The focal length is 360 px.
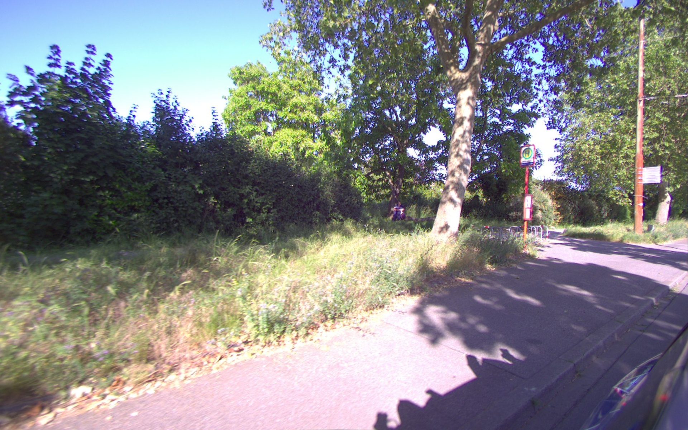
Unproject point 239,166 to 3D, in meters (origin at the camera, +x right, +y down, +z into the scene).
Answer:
(-2.96, -1.26, 10.50)

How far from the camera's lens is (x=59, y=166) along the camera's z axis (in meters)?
7.65

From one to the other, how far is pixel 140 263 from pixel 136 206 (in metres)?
3.89

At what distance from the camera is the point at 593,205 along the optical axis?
3161 centimetres

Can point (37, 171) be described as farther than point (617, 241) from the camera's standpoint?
No

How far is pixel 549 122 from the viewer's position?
12.8 m

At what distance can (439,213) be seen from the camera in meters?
8.93

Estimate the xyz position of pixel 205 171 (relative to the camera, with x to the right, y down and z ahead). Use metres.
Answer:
(-3.53, -0.99, 9.35)

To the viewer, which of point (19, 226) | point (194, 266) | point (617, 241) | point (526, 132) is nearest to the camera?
point (194, 266)

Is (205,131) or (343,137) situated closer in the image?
(205,131)

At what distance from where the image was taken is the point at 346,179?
1397 centimetres

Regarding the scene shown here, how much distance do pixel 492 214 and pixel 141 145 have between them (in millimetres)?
21288

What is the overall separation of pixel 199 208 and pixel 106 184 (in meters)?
2.15

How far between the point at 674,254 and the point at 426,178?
1531 centimetres

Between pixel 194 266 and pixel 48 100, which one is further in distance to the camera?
pixel 48 100

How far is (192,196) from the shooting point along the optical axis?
935 centimetres

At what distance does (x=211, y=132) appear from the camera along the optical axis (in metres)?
10.2

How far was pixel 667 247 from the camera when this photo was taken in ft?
48.6

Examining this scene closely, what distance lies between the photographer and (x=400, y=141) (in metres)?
19.3

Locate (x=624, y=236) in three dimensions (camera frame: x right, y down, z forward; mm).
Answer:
(13707, 1189, 17136)

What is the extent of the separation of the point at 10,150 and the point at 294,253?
239 inches

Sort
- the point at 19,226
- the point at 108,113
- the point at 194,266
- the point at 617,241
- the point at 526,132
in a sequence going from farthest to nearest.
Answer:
the point at 526,132 > the point at 617,241 > the point at 108,113 > the point at 19,226 > the point at 194,266

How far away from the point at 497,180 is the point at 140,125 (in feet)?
72.9
